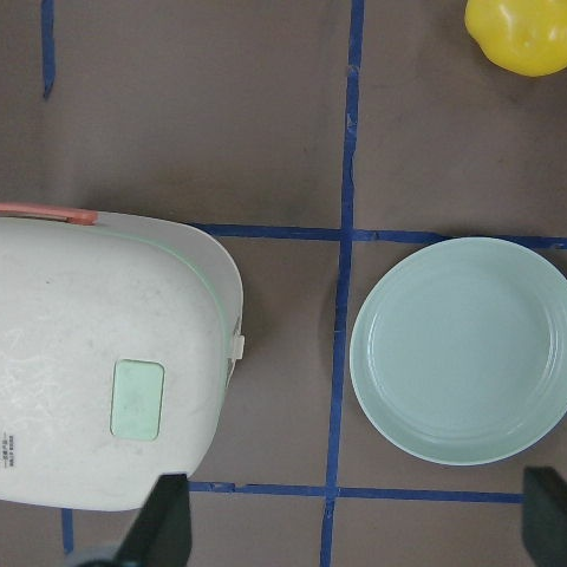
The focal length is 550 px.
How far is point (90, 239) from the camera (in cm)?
29.6
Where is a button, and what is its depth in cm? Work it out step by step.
Location: (136, 398)
Edges: (112, 398), (162, 402)
Size in pixels = sqrt((162 - 112)**2 + (402 - 398)**2) = 50 px
Physical size ~ 2.7 cm
Depth = focal length * physical size / size in pixels = 550 * 2.7 / 50 = 29.7 cm
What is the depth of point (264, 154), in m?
0.459
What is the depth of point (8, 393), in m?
0.296
